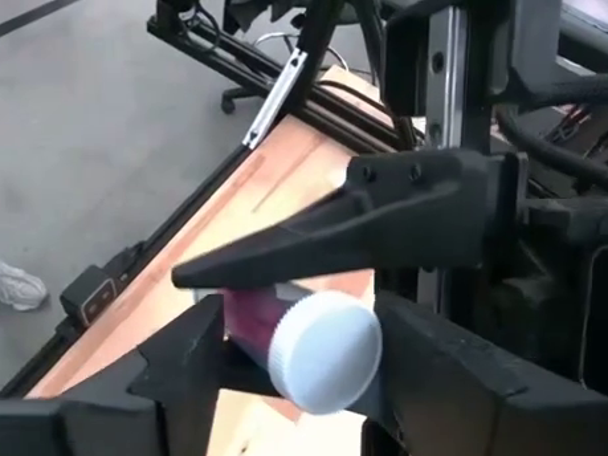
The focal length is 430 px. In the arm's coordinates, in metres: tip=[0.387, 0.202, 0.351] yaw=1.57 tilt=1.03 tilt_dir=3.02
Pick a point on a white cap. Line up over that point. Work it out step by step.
White cap: pixel (326, 349)
Where the gripper would land: (300, 311)
Offset right in the picture ≈ 0.002 m
Offset up in the picture ≈ -0.014 m
Picture right, in the arm's axes = (cos(yaw), sin(yaw)) = (cos(1.57), sin(1.57)) = (0.001, 1.000)
Picture up, in the arm's axes = (-sin(yaw), cos(yaw)) = (-1.000, 0.001)
Move = offset right × picture right + offset up × picture up = 0.002 × (0.001, 1.000) + (-0.014) × (-1.000, 0.001) = (0.014, 0.002) m
New position = tip + move = (0.387, 0.202) + (0.014, 0.002) = (0.401, 0.204) m
Distance to move = √(0.014² + 0.002²) = 0.014 m
Lined up to begin with (within 0.02 m)? 0.014 < 0.02, so yes
